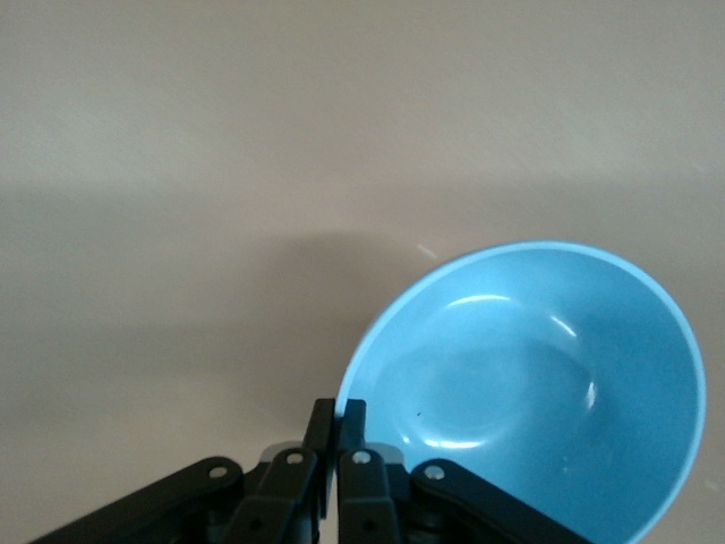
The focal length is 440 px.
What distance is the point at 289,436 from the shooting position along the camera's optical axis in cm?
29.3

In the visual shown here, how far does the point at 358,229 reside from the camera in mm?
265

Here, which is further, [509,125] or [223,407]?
[223,407]

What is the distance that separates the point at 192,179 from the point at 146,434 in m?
0.168

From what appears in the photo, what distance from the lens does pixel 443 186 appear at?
0.865ft

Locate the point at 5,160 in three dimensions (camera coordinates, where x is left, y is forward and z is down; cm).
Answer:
(19.9, 24.0, -6.4)

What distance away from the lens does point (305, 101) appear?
0.808ft

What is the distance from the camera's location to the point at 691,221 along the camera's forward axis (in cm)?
27.9

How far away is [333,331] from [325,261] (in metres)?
0.046

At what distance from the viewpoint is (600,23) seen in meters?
0.249

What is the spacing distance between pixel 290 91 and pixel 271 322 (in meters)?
0.137

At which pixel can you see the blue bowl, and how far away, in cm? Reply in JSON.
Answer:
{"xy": [544, 385], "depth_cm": 17.1}

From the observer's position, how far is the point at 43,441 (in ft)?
0.920

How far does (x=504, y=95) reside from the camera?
0.834ft

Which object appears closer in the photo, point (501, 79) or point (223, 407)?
point (501, 79)

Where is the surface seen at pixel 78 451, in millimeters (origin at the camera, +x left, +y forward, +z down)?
(188, 284, 114)

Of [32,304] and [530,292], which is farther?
[32,304]

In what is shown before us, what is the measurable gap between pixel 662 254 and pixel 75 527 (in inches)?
12.80
